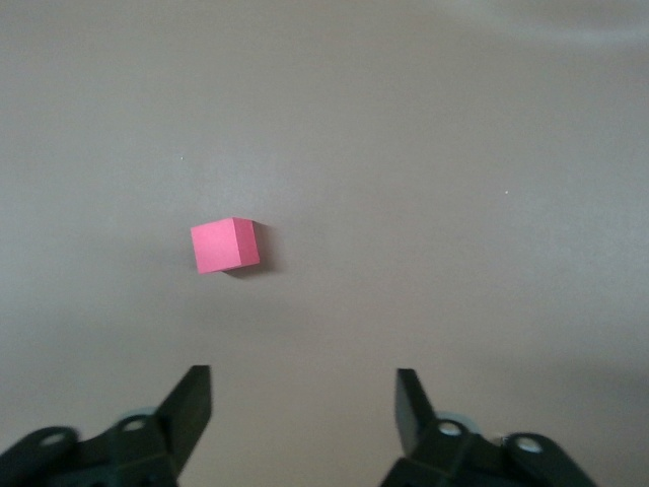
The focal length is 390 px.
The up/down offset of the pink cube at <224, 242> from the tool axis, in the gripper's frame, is 4.1 cm up.
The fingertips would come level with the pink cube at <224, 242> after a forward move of 31.7 cm.
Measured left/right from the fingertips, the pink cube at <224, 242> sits 11.5 cm to the left.
